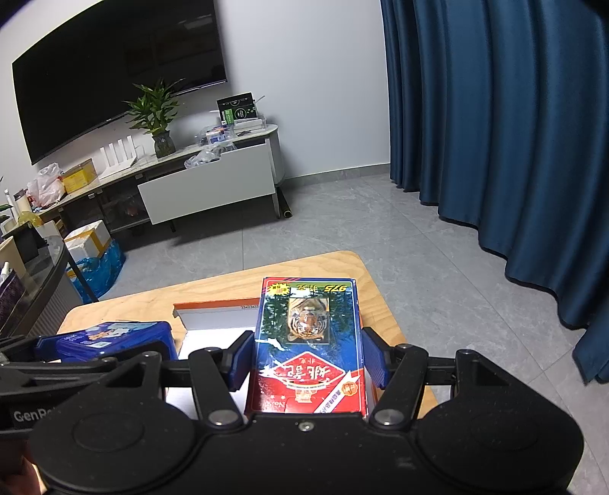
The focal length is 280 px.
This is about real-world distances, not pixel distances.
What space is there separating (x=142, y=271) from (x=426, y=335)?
1250 millimetres

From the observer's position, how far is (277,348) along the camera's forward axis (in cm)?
12.8

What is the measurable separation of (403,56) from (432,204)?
0.80 m

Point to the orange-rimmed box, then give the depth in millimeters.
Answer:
(213, 316), 338 millimeters

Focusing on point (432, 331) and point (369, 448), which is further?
point (432, 331)

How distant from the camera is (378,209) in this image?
4.532 ft

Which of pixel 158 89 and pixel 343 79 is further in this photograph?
pixel 343 79

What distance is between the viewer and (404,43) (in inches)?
39.49

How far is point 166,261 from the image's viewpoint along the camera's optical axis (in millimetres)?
1253

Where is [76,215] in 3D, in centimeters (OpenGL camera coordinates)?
(-124.3, 28.1, -113.8)

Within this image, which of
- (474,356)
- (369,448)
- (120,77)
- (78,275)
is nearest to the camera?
(369,448)

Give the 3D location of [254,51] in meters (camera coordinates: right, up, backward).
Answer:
(-0.279, 1.153, -1.171)

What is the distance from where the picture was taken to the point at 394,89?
4.093 ft

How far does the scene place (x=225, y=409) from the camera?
0.06 metres

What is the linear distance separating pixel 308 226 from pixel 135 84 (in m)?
1.17

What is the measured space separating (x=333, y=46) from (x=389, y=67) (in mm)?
326

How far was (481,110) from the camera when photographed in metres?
0.82

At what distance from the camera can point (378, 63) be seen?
50.26 inches
